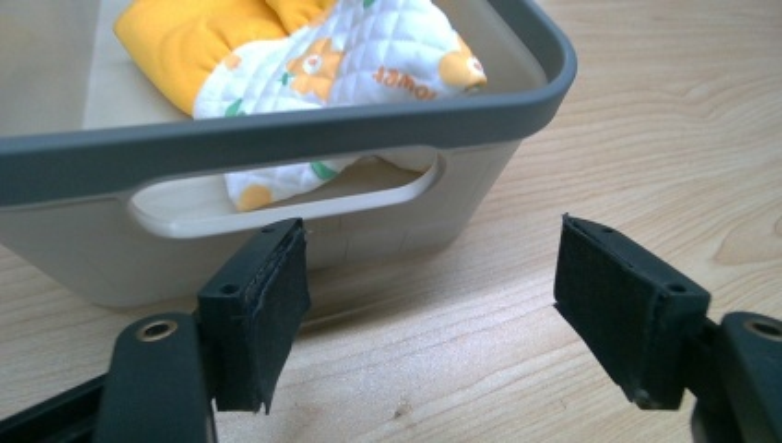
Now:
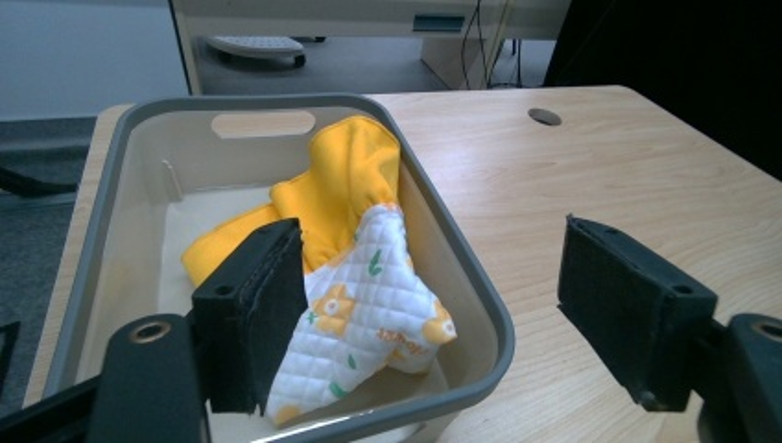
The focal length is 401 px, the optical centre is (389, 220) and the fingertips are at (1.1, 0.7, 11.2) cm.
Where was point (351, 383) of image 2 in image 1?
[338, 161]
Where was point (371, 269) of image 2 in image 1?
[366, 3]
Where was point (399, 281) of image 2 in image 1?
[406, 2]
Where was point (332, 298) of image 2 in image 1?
[314, 54]
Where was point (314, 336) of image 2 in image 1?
[290, 100]
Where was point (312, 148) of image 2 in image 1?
out of view
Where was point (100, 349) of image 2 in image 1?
out of view
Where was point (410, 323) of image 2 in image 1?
[422, 57]
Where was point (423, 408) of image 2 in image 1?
[440, 113]
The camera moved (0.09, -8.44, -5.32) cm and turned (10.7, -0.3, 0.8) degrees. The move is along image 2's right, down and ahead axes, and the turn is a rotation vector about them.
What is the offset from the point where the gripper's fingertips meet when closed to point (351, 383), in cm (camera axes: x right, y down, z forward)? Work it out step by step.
In image 1: (338, 161)
Lens distortion: small
Without the rotation = (338, 161) rotated by (-10.7, 0.3, -0.8) degrees = (340, 237)
Disparity in y = 237 - 383 = -146 px
Pixels from centre = 237 - 220 = 17 px
Depth = (focal length × move down - pixels from centre × move ahead) / disparity = (401 × (-8.44) - 17 × (-5.32)) / (-146) = (-3384.44 - (-90.44)) / (-146) = -3294 / (-146) = 22.6 cm
Right of the camera = (x - centre x) × depth / focal length = (351 - 389) × 22.6 / 401 = -2.1 cm
Down from the camera = (y - centre y) × depth / focal length = (383 - 220) × 22.6 / 401 = 9.2 cm
Offset = (right, down, depth) - fingertips = (-2.1, 9.2, 22.6) - (1.1, 0.7, 11.2) = (-3.2, 8.5, 11.4) cm
Is that point where the fingertips would close? no
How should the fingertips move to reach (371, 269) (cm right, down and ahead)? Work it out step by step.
In image 1: (366, 3)
Lens distortion: small
Without the rotation = (366, 3) rotated by (-10.7, 0.3, -0.8) degrees = (367, 92)
Disparity in y = 92 - 269 = -177 px
Pixels from centre = 92 - 220 = -128 px
Depth = (focal length × move down - pixels from centre × move ahead) / disparity = (401 × (-8.44) - (-128) × (-5.32)) / (-177) = (-3384.44 - 680.96) / (-177) = -4065.4 / (-177) = 23.0 cm
Right of the camera = (x - centre x) × depth / focal length = (371 - 389) × 23.0 / 401 = -1.0 cm
Down from the camera = (y - centre y) × depth / focal length = (269 - 220) × 23.0 / 401 = 2.8 cm
Offset = (right, down, depth) - fingertips = (-1.0, 2.8, 23.0) - (1.1, 0.7, 11.2) = (-2.1, 2.1, 11.8) cm
Is that point where the fingertips would close? no
